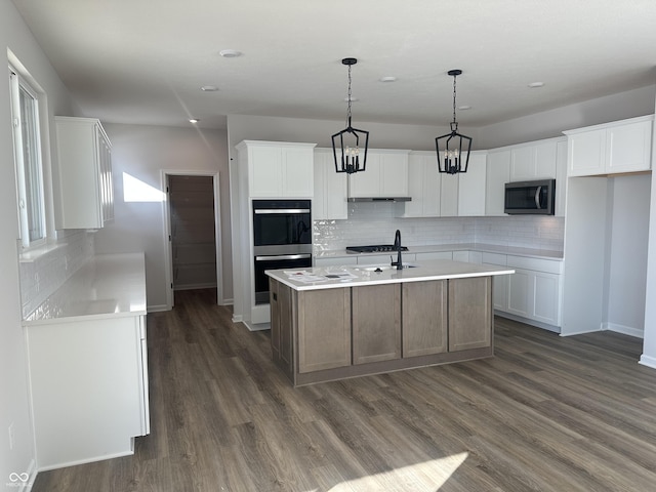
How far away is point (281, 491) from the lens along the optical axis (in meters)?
2.53

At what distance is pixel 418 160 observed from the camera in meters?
6.77

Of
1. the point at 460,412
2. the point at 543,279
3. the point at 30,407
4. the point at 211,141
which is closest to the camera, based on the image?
the point at 30,407

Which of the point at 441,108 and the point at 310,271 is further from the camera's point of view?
the point at 441,108

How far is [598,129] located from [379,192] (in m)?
2.71

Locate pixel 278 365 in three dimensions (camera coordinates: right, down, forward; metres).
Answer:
(-0.48, 1.16, 4.51)

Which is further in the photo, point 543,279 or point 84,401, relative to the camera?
point 543,279

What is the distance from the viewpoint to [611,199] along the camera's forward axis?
5438 mm

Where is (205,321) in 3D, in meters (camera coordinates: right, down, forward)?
(-1.69, 1.04, 6.44)

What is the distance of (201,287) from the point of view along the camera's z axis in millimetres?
9094

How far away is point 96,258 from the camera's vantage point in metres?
6.34

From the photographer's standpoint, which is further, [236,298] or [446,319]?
[236,298]

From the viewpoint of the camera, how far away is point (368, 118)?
6.54 meters

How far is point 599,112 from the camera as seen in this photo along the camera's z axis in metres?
5.43

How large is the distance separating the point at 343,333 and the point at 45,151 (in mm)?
2782

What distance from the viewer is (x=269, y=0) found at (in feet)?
8.98

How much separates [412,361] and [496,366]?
0.81 m

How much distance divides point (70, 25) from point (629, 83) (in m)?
5.10

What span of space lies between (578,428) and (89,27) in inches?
169

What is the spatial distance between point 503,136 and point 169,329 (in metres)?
5.48

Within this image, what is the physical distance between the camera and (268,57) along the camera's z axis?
3.79 meters

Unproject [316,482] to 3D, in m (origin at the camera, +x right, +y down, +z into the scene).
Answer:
(-0.07, 1.32, 2.61)

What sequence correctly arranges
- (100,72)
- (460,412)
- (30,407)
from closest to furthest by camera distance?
(30,407) < (460,412) < (100,72)
